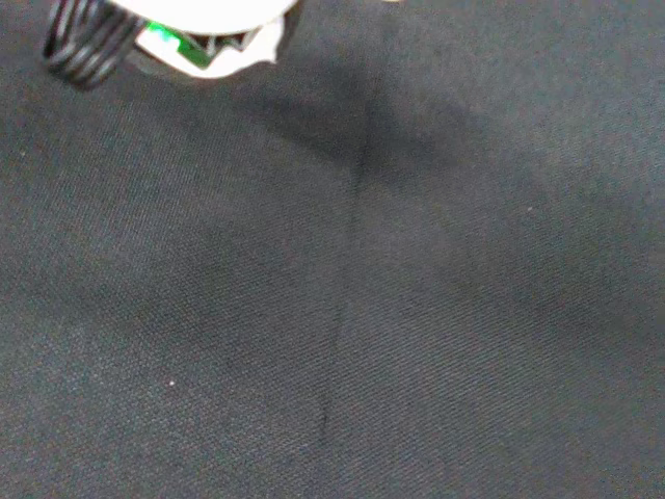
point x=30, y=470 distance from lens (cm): 11.5
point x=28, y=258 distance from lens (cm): 12.9
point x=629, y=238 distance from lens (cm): 17.6
